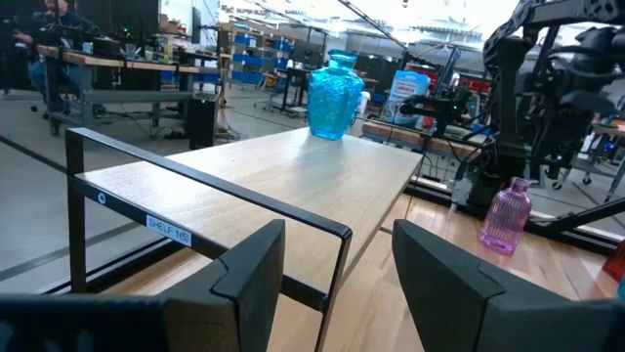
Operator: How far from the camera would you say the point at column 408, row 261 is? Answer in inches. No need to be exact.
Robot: 4 inches
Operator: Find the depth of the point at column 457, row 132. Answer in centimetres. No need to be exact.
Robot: 188 centimetres
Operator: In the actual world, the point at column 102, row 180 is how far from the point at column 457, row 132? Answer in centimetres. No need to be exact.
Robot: 196 centimetres
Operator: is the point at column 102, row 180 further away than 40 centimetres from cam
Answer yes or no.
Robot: no
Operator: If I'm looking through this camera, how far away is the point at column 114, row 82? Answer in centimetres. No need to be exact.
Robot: 313 centimetres
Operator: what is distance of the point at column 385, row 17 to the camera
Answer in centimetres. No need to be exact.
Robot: 449 centimetres
